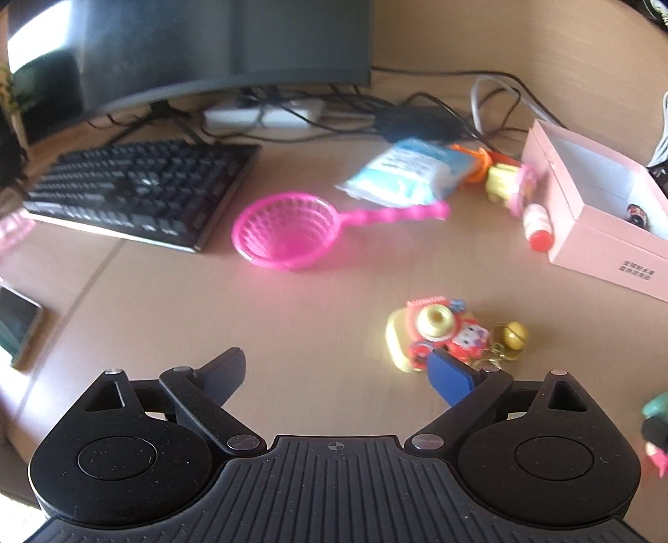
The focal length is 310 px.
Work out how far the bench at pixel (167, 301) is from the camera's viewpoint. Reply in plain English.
Somewhere near 220 millimetres.
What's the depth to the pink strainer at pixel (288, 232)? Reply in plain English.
About 258 millimetres.
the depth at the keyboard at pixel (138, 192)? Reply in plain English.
The keyboard at pixel (138, 192) sits about 263 millimetres away.
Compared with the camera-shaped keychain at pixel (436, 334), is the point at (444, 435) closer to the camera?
yes
